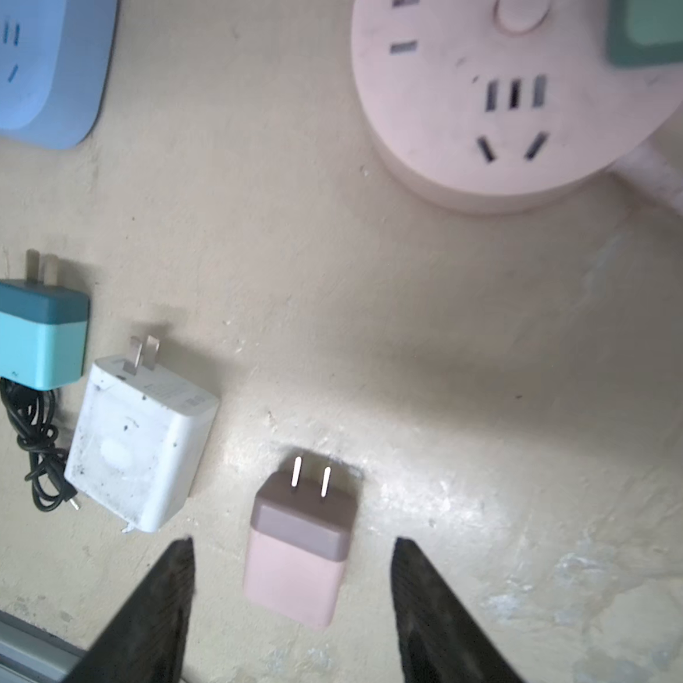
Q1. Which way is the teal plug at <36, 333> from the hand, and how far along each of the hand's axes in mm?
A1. left by 123, up by 10, forward by 106

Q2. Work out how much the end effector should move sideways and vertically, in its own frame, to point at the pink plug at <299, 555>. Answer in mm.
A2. right by 2, down by 54

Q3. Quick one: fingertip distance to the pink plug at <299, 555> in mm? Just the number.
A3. 70

